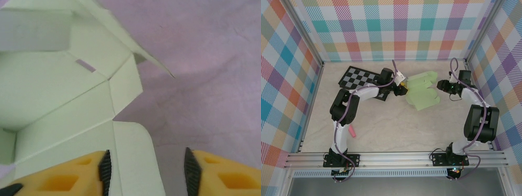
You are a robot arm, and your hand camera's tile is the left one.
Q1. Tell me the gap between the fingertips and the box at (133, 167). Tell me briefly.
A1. The straight-line distance between the gripper tips and the box at (133, 167) is 2.7 inches.

